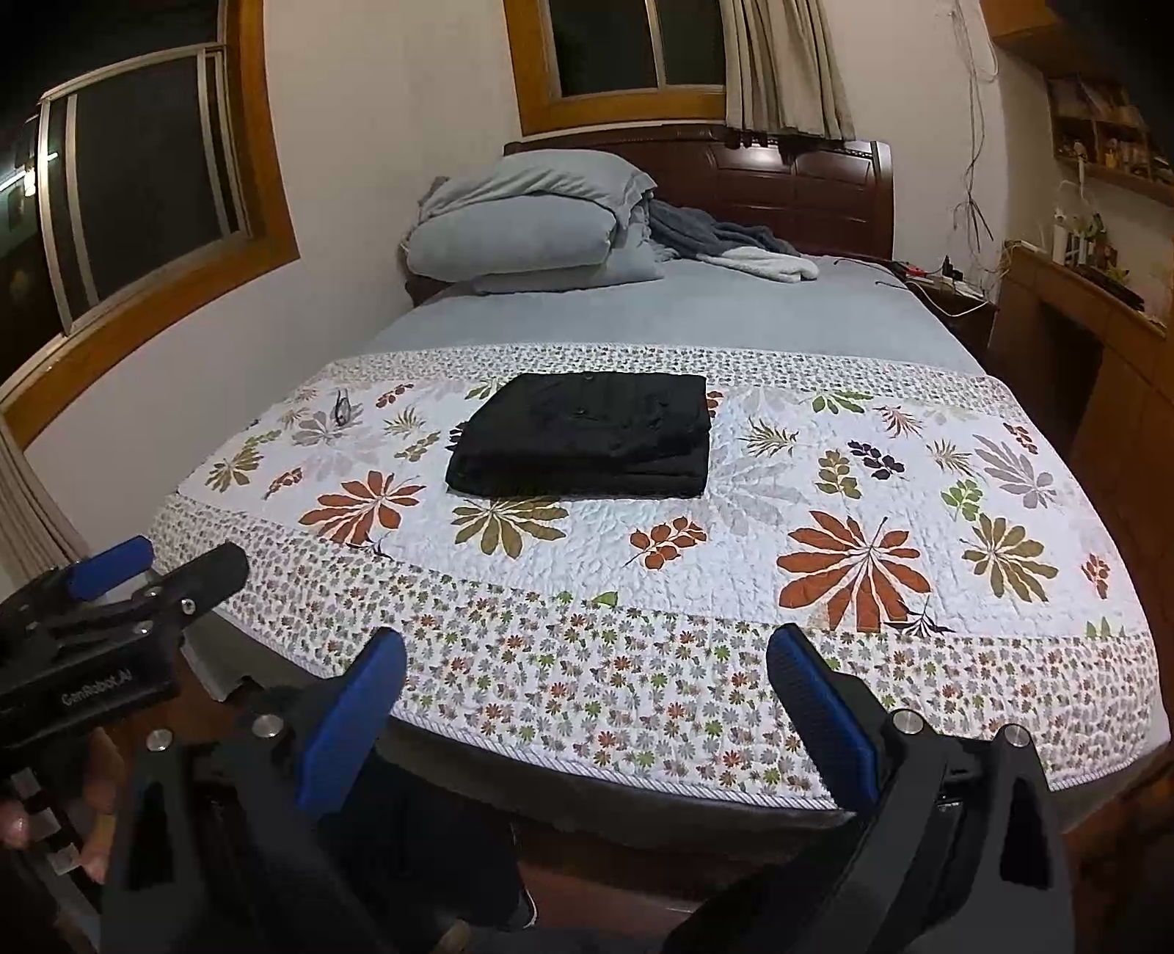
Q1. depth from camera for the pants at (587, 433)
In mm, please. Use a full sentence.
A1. The range from the camera to the pants at (587, 433) is 534 millimetres.

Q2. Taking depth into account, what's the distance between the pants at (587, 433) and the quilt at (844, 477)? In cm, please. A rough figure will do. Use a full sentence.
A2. Going straight from the pants at (587, 433) to the quilt at (844, 477) covers 33 centimetres.

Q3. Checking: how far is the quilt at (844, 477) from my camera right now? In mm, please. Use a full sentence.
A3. The camera is separated from the quilt at (844, 477) by 497 millimetres.

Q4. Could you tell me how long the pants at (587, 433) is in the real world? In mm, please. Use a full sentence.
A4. The actual length of the pants at (587, 433) is close to 316 millimetres.

